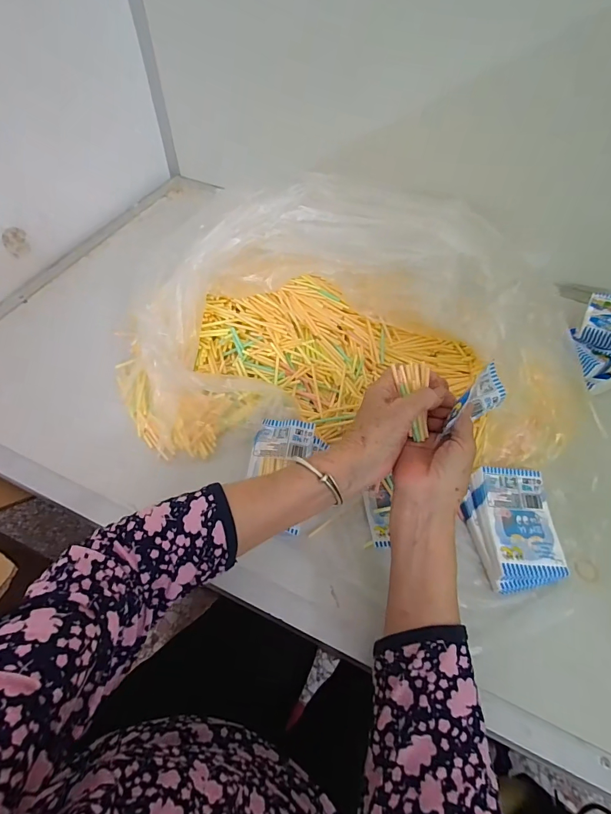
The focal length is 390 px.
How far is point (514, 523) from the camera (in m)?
0.393
